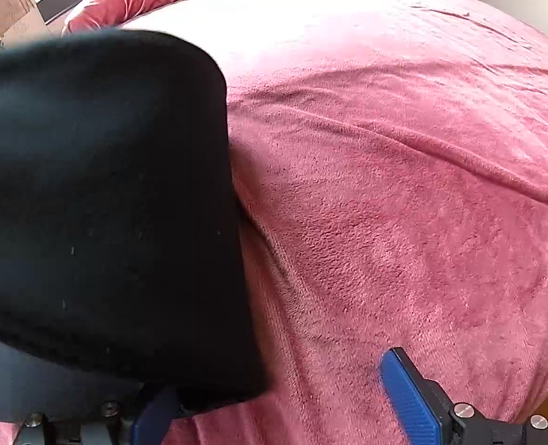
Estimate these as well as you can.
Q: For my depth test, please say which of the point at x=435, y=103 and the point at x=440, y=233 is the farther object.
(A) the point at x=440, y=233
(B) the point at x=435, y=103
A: B
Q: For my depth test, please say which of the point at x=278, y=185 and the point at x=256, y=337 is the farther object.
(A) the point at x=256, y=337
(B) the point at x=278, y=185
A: B
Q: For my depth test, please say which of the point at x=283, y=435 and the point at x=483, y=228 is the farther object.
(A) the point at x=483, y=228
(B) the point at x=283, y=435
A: A
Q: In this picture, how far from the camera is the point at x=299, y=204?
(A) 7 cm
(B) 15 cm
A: B
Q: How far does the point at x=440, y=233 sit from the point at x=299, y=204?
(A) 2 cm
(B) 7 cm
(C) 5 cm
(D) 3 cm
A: B
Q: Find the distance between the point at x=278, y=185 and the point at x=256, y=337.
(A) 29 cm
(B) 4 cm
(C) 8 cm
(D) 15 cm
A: C
